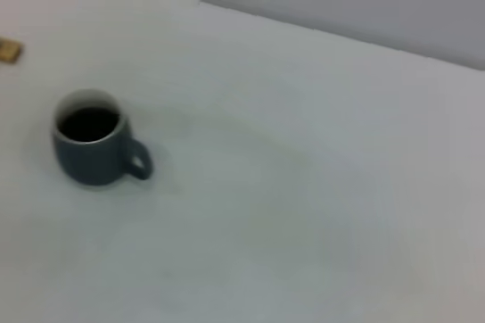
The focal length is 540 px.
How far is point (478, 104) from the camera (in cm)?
76.3
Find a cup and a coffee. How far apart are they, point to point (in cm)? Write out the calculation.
Cup: pixel (97, 151), depth ~ 60.2 cm
Coffee: pixel (89, 124), depth ~ 65.2 cm
Offset across the image ~ 4.3 cm
Depth offset = 65.2 - 60.2 = 5.0 cm
Straight-line distance = sqrt(offset across the image**2 + depth offset**2) = sqrt(4.3**2 + 5.0**2) = 6.6 cm
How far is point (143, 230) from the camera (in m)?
0.65
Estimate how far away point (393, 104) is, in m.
0.76
